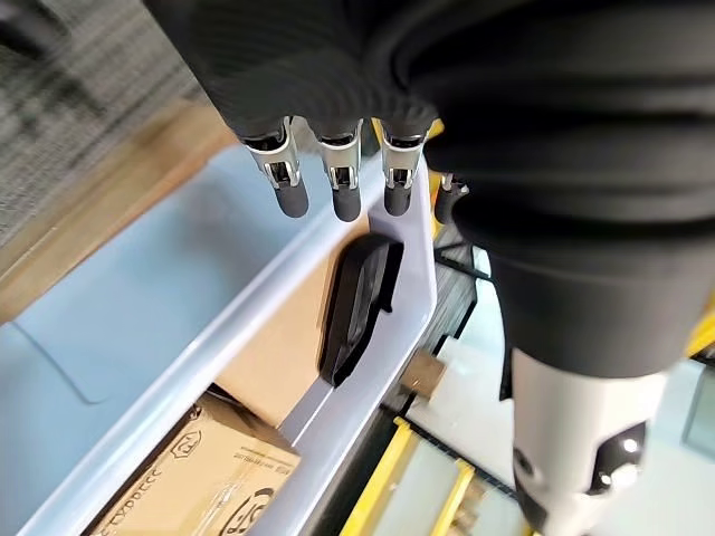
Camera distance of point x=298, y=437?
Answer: The camera sees point x=298, y=437 at a depth of 52.2 cm.
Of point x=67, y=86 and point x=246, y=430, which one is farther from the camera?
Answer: Between point x=246, y=430 and point x=67, y=86, the object deeper in the scene is point x=67, y=86.
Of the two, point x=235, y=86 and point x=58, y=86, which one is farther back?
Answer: In terms of distance to the camera, between point x=235, y=86 and point x=58, y=86 the larger belongs to point x=58, y=86.
